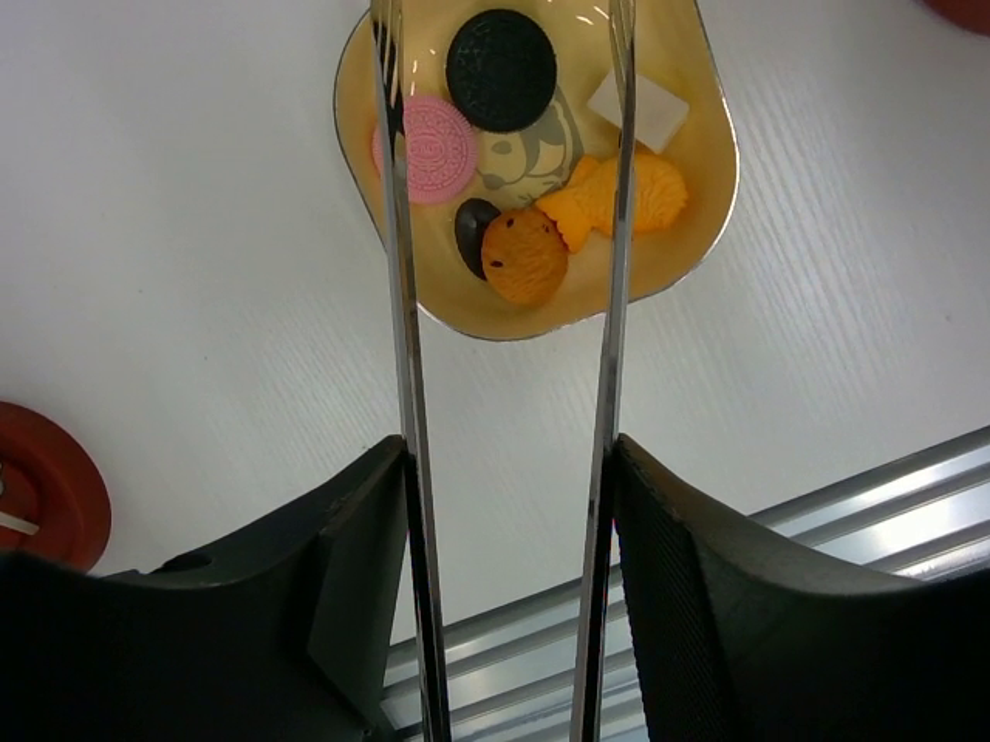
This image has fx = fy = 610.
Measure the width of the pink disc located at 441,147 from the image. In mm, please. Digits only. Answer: 29
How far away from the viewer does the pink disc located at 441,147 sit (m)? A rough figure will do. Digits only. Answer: 0.25
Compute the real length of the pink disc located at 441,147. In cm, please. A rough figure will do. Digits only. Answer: 4
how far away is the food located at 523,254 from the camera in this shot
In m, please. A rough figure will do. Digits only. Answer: 0.26
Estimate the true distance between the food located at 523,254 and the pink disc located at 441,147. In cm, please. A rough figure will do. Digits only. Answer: 6
